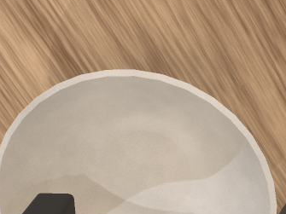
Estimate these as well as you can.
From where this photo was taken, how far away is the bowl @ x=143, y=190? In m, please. around 0.212 meters
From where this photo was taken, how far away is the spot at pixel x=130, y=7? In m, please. around 0.189 meters
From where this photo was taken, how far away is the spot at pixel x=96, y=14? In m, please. around 0.194 meters
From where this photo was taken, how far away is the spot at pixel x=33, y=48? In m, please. around 0.206 meters
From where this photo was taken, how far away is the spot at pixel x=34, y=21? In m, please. around 0.202 meters
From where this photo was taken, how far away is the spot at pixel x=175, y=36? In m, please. around 0.188 meters
